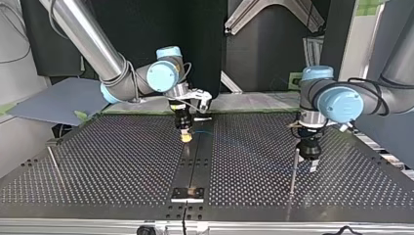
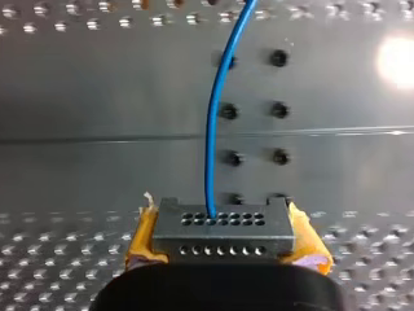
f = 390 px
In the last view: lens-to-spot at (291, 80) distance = 0.23 m
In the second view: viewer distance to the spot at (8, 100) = 0.26 m
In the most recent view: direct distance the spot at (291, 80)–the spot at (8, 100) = 0.18 m
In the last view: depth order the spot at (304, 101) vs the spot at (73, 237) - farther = The spot at (73, 237)
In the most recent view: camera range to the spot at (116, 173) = 0.26 m
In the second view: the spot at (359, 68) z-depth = 0.23 m
